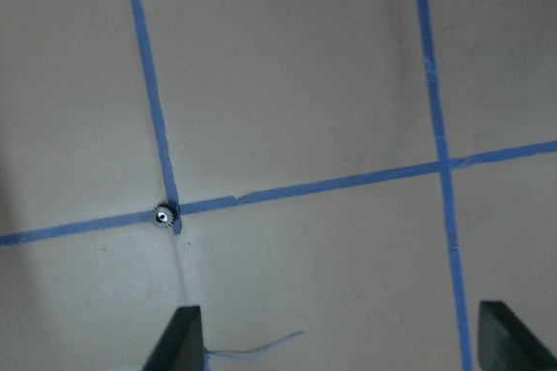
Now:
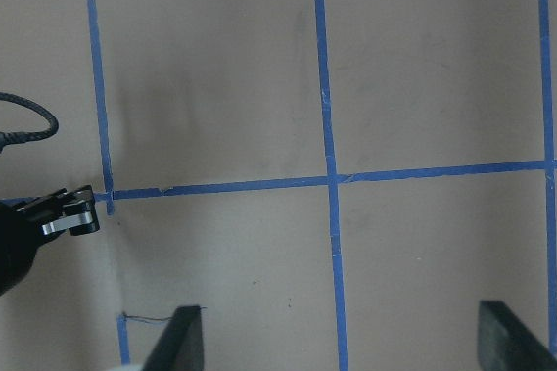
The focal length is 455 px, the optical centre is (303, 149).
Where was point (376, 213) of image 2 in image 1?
[499, 201]
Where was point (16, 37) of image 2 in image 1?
[40, 26]
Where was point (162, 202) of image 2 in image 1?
[241, 211]
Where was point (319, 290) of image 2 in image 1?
[437, 298]
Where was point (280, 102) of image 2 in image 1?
[374, 77]
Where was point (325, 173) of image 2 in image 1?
[435, 158]
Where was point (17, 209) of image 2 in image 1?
moved
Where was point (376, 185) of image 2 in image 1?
[497, 167]
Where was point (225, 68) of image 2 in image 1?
[304, 40]
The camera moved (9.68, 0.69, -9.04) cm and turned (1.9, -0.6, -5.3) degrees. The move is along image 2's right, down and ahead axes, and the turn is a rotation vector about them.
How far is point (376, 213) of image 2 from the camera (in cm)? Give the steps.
Match in image 1: (499, 201)
Lens distortion: small
Without the rotation = (499, 201) rotated by (-1.9, 0.6, 5.3) degrees = (499, 235)
Disparity in x = 499 - 376 = 123 px
Pixels from centre = 499 - 303 = 196 px
Depth = (focal length × move right - pixels from centre × move ahead) / disparity = (455 × 9.68 - 196 × (-9.04)) / 123 = (4404.4 - (-1771.84)) / 123 = 6176.24 / 123 = 50.2 cm
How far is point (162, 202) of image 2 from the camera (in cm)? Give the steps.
Match in image 1: (241, 211)
Lens distortion: small
Without the rotation = (241, 211) rotated by (-1.9, 0.6, 5.3) degrees = (239, 221)
Disparity in x = 239 - 162 = 77 px
Pixels from centre = 239 - 303 = -64 px
Depth = (focal length × move right - pixels from centre × move ahead) / disparity = (455 × 9.68 - (-64) × (-9.04)) / 77 = (4404.4 - 578.56) / 77 = 3825.84 / 77 = 49.7 cm
